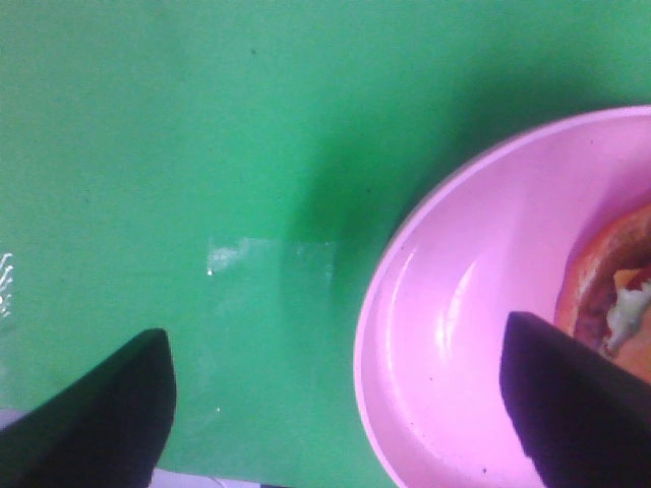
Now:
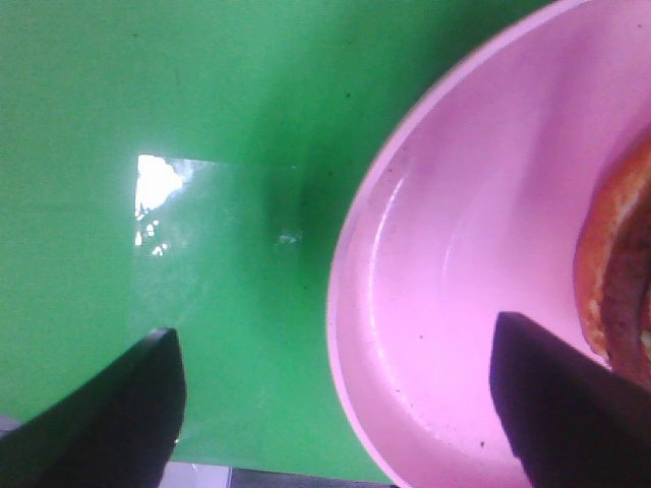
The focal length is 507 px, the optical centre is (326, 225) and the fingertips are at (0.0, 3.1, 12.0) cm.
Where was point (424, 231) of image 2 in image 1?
[431, 294]
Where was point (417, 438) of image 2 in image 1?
[429, 464]
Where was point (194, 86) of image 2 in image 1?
[253, 184]
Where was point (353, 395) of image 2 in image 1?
[374, 425]
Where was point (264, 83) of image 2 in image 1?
[305, 181]
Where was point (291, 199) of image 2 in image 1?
[325, 269]
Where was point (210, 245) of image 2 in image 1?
[260, 304]
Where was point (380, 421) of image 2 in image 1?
[397, 448]
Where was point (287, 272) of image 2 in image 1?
[321, 326]
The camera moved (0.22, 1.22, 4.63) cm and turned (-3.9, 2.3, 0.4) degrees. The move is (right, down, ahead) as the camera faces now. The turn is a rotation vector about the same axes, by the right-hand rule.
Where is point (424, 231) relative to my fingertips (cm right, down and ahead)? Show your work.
In image 1: (431, 294)
Lens distortion: small
Corrected for the turn = (431, 294) rotated by (3.9, -2.3, -0.4) degrees = (410, 258)
Shift in y = 258 - 231 = 27 px
Pixels from centre = 258 - 225 = 33 px
Depth = (focal length × move down - pixels from centre × move ahead) / shift = (507 × 1.22 - 33 × 4.63) / 27 = (618.54 - 152.79) / 27 = 465.75 / 27 = 17.2 cm
Right of the camera = (x - centre x) × depth / focal length = (424 - 326) × 17.2 / 507 = 3.3 cm
Down from the camera = (y - centre y) × depth / focal length = (231 - 225) × 17.2 / 507 = 0.2 cm
Offset = (right, down, depth) - fingertips = (3.3, 0.2, 17.2) - (0.0, 3.1, 12.0) = (3.3, -2.9, 5.2) cm
If I closed now, would that point be between the fingertips? no
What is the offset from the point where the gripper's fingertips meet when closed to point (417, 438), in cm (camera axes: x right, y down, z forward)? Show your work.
In image 1: (429, 464)
Lens distortion: small, but there's too little parallax to triangulate reliably
Depth by eye ≈ 19.5 cm
Right of the camera = (x - centre x) × depth / focal length = (417 - 326) × 19.5 / 507 = 3.5 cm
Down from the camera = (y - centre y) × depth / focal length = (438 - 225) × 19.5 / 507 = 8.2 cm
Offset = (right, down, depth) - fingertips = (3.5, 8.2, 19.5) - (0.0, 3.1, 12.0) = (3.5, 5.1, 7.5) cm
If I closed now, would that point be between the fingertips? no
